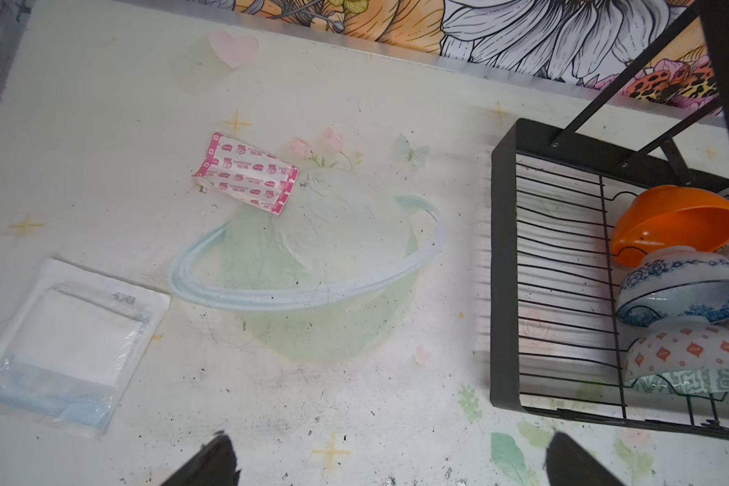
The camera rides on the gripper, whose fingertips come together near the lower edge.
[INFO] fingertips to the patterned bowl near (x=683, y=282) along approach axis: 20.3 cm
[INFO] the pink plaster packet height off gripper centerline, wrist view: 2.8 cm up
[INFO] distance, fingertips to the dish rack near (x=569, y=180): 42.3 cm
